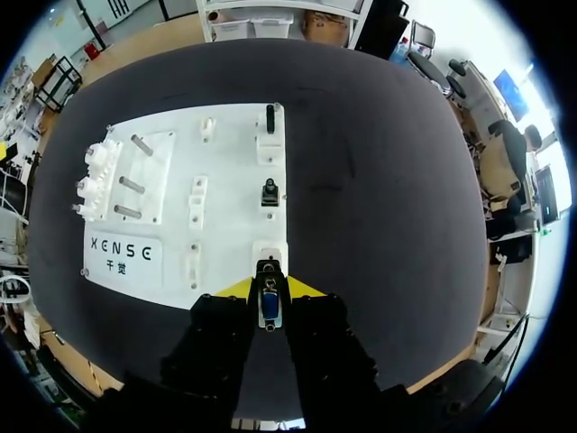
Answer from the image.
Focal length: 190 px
Query: I'm trying to figure out how much farther back the spot at pixel [200, 137] is than the point located at [269, 302]. Any idea? [cm] No need to be exact. Just the number.
Result: 11
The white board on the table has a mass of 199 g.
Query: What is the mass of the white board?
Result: 199 g
Query: Checking: how far is the spot at pixel [393, 230] from the point located at [269, 302]? [cm] No need to be exact. Just the number.
Result: 19
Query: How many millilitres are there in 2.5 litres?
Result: 2500 millilitres
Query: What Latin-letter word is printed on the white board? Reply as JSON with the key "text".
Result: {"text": "XENSE"}
Query: Estimate the distance between the camera and the spot at pixel [364, 206]. [cm] No need to be exact. Just the number.
Result: 21
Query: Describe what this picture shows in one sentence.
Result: A wide-angle view looks down on a dark table where a gripper reaches towards a white board fitted with pegs and small parts, with a cluttered workspace around it.
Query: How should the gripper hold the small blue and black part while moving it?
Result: Gently but firmly, keeping it straight
Query: Can you tell if the spot at pixel [140, 116] is closer to the camera than the spot at pixel [163, 235]? Yes or no?
Result: no
